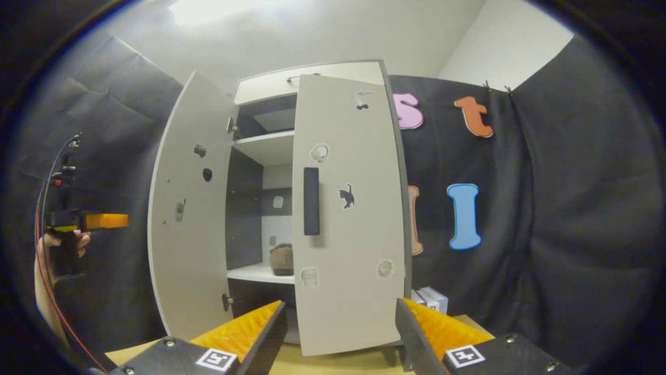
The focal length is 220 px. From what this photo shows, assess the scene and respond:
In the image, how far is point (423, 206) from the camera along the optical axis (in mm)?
829

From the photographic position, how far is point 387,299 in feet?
1.365

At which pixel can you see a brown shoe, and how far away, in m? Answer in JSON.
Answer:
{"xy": [282, 259], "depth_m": 0.547}

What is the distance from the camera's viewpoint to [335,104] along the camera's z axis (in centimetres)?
49.4

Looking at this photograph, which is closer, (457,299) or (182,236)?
(182,236)

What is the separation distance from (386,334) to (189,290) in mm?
480

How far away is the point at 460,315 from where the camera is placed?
0.699 meters

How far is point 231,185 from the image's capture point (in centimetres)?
63.7

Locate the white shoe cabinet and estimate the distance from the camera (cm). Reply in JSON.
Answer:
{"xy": [304, 82], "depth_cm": 47.4}

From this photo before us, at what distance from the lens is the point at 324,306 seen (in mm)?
368

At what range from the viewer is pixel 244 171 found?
28.34 inches

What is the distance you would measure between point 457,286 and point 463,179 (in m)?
0.532

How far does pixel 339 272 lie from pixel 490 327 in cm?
100.7

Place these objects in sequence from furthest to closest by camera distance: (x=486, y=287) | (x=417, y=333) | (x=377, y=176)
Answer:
1. (x=486, y=287)
2. (x=377, y=176)
3. (x=417, y=333)

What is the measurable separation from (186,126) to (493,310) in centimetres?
142.1

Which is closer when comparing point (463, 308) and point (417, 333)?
point (417, 333)

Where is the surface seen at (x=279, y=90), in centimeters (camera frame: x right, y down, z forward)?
(-18.5, -38.7, 67.5)

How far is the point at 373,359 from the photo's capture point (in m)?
0.427

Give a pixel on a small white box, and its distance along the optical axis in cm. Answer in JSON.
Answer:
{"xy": [430, 297], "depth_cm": 47.7}

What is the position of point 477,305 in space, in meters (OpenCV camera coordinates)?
(0.674, 0.592, 0.697)
